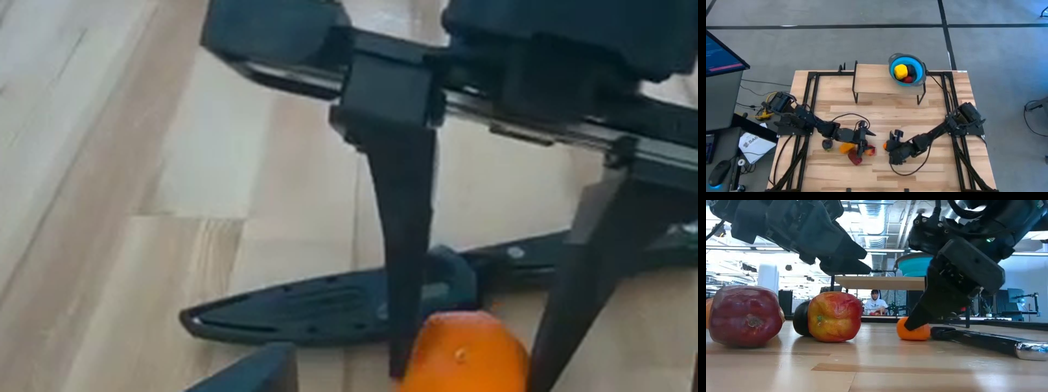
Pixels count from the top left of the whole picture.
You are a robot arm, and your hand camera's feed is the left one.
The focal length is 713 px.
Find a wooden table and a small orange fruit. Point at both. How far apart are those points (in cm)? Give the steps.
Wooden table: at (5, 204), depth ≈ 28.1 cm
Small orange fruit: at (463, 388), depth ≈ 19.9 cm
Difference across the image ≈ 18.9 cm
Depth difference = 28.1 − 19.9 = 8.2 cm
Total distance = √(difference across the image² + depth difference²) = √(18.9² + 8.2²) = 20.6 cm
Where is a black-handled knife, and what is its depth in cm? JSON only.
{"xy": [313, 303], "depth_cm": 23.8}
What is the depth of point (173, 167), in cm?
30.4
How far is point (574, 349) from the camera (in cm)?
20.2
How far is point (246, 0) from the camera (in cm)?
18.2
